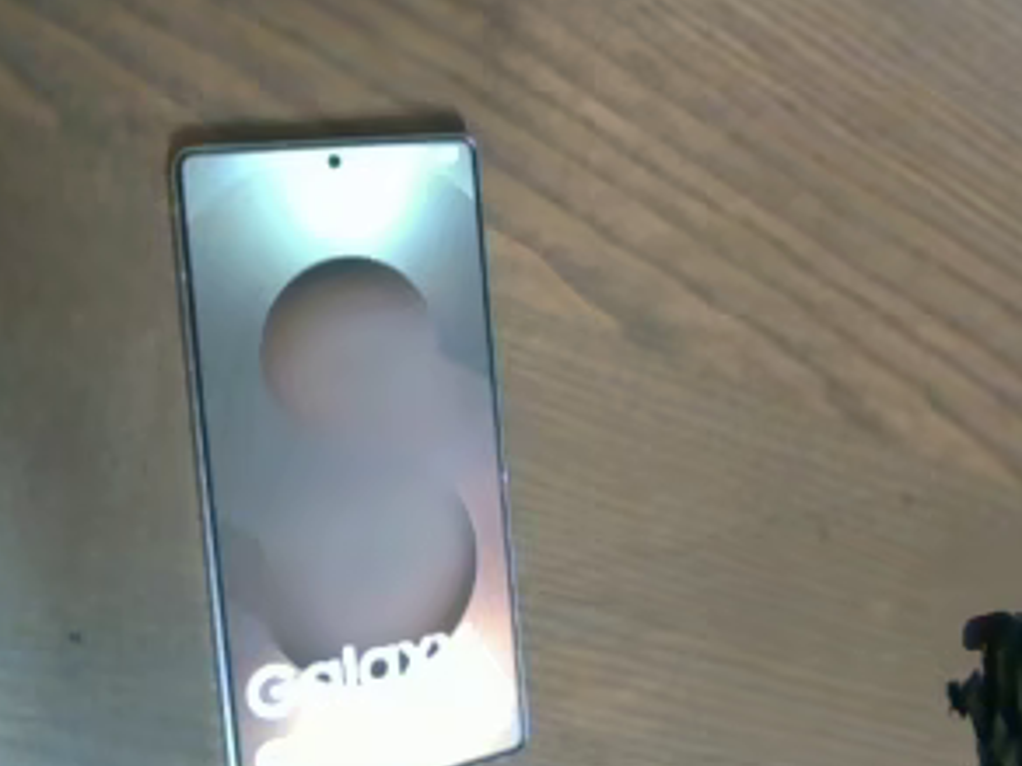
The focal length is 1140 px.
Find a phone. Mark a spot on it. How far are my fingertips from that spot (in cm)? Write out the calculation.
Where the fingertips would meet: at (480, 677), depth ≈ 9.5 cm
Phone: at (330, 225), depth ≈ 27.4 cm
Forward = object depth - fingertip depth = 27.4 - 9.5 = 17.9 cm
Right of the fingertips ≈ -3.8 cm
Down from the fingertips ≈ -4.6 cm
Total distance = sqrt(forward^2 + right^2 + down^2) = sqrt(17.9^2 + (-3.8)^2 + (-4.6)^2) = 18.9 cm
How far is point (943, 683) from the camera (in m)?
0.39
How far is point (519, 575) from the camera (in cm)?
30.9
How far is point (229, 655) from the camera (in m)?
0.26
